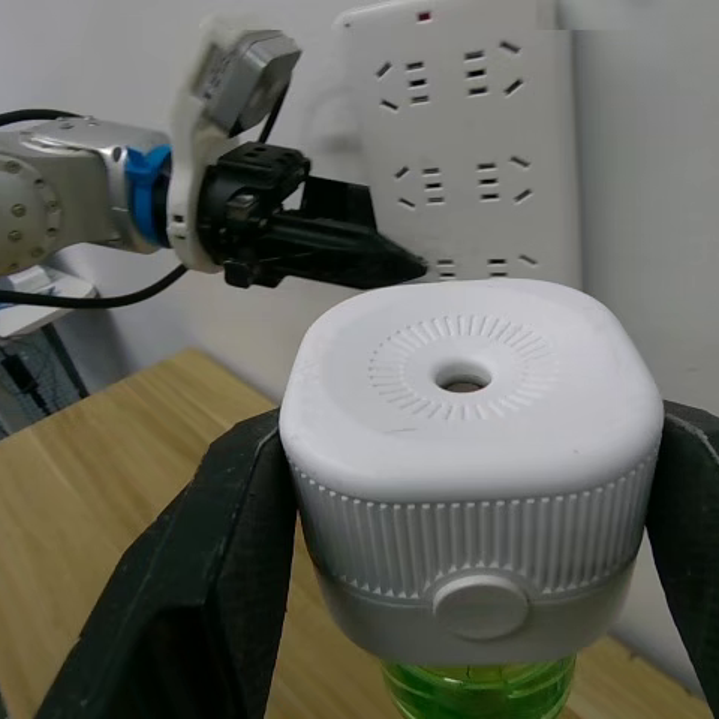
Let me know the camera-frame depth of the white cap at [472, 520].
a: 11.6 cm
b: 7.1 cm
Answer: b
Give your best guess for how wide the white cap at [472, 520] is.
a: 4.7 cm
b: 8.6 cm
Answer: a
